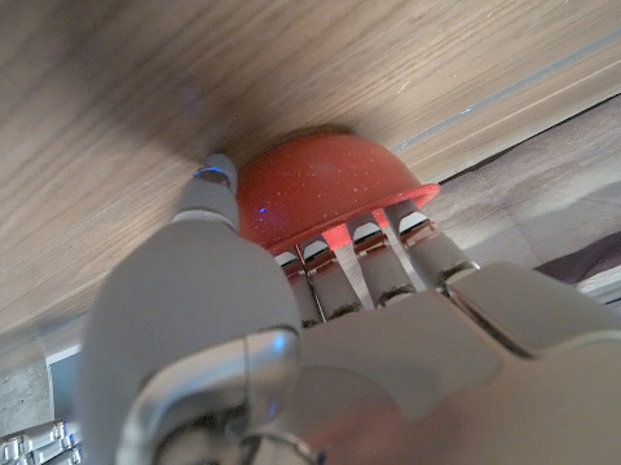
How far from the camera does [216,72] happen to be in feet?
0.311

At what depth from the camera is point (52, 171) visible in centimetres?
10.3

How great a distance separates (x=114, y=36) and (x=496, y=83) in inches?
9.15

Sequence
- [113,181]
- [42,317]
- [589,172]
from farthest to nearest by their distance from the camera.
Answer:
1. [589,172]
2. [42,317]
3. [113,181]

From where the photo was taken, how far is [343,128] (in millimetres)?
174

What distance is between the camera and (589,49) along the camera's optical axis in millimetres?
229

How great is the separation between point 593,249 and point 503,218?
0.106 meters

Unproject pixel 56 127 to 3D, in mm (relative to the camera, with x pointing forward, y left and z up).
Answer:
(87, 78, 30)

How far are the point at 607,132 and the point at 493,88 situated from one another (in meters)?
0.358

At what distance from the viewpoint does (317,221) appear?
114mm

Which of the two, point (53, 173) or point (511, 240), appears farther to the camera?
point (511, 240)

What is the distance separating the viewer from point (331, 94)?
0.445 feet

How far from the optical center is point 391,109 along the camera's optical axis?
7.01 inches

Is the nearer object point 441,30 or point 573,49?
point 441,30

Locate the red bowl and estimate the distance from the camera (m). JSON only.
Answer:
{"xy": [318, 175], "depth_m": 0.122}

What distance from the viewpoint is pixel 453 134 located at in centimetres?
29.6

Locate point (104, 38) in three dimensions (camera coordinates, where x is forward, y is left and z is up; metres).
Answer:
(0.070, 0.050, 0.043)

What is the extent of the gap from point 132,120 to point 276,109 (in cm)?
5.7
